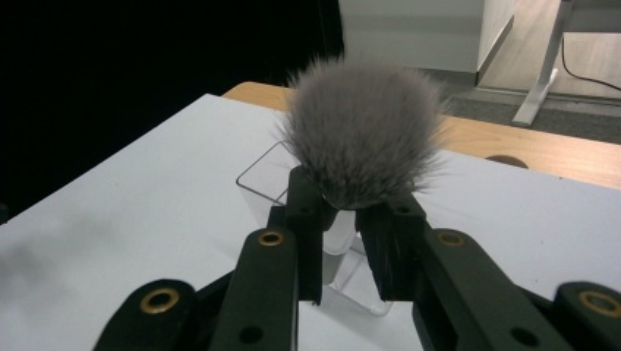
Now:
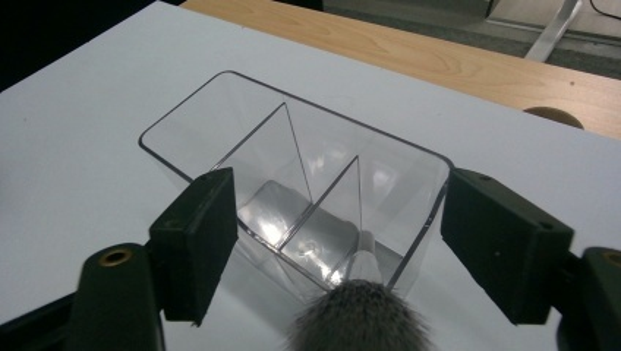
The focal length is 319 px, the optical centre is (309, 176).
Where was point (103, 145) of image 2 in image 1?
[178, 199]
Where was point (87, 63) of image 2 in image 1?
[158, 142]
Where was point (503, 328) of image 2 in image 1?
hidden
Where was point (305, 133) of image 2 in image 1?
hidden
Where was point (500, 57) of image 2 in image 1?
[467, 122]
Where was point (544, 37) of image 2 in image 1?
[528, 99]
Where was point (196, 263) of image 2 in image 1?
on the gripper
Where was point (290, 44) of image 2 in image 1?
hidden
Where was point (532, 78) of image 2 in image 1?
[491, 135]
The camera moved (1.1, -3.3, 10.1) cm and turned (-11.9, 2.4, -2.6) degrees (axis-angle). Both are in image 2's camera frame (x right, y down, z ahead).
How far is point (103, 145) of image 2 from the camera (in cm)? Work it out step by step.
Match in image 1: (178, 199)
Lens distortion: small
With the camera's turn undone = (178, 199) rotated by (11.9, -2.4, 2.6) degrees = (161, 126)
Parallax in x = 161 − 103 = 58 px
Pixels from centre = 161 − 309 = -148 px
Depth = (focal length × move right − pixels from centre × move ahead) / parallax = (319 × 1.1 − (-148) × 10.1) / 58 = (350.9 − (-1494.8)) / 58 = 1845.7 / 58 = 31.8 cm
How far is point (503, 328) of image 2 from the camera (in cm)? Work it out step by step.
Match in image 1: hidden, so can't triangulate
Estimated depth ≈ 16.7 cm
